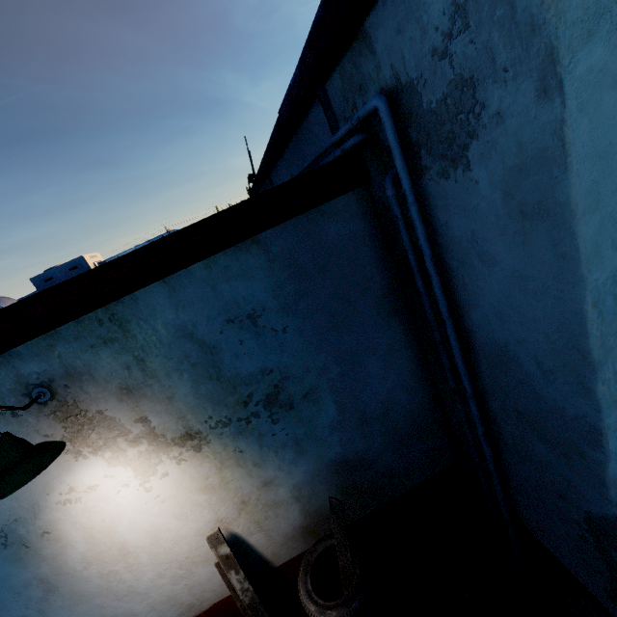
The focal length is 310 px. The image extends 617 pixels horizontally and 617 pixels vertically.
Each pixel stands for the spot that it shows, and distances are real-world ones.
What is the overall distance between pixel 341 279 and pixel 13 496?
3.20 metres

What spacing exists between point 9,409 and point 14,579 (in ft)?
6.11

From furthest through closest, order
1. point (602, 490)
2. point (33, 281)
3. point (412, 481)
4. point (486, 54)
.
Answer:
point (33, 281), point (412, 481), point (602, 490), point (486, 54)

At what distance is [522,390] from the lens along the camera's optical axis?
1.90 m

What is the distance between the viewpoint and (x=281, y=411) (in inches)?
112

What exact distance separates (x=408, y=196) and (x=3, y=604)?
4681 mm

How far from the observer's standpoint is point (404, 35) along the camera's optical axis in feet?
4.83

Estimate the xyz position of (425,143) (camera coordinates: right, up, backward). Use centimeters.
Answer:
(64, 90, -168)

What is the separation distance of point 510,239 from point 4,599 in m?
4.75

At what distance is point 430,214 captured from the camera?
1936 millimetres

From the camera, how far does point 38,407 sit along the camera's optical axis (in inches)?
93.1

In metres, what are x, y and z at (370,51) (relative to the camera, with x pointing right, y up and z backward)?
(0.35, 1.45, -1.75)

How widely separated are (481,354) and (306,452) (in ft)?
6.10

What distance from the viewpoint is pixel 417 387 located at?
10.3 feet

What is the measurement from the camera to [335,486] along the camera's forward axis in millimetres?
3193

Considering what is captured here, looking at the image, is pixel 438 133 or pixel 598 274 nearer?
pixel 598 274

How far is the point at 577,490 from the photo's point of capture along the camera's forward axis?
1.85 metres

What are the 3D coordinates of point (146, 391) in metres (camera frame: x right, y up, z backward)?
(-1.33, -0.68, -2.52)

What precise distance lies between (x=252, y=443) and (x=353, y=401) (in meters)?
1.03

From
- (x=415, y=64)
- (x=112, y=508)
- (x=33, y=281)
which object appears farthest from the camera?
(x=33, y=281)

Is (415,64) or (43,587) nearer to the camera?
(415,64)

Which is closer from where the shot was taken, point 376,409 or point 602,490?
point 602,490

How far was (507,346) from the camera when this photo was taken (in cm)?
183
